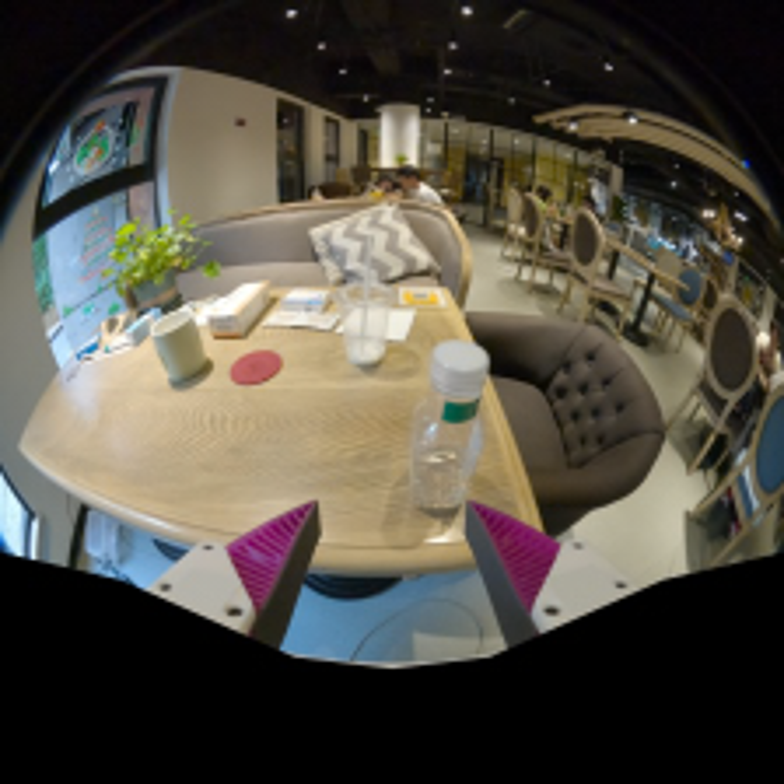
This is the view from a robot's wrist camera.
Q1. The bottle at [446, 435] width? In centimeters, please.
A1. It's about 5.3 cm across.

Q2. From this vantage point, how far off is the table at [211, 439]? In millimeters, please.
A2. It's 340 mm away.

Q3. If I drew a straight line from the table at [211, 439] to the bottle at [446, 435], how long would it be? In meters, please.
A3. approx 0.296 m

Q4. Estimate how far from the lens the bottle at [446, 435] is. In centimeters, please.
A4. Approximately 22.7 cm.

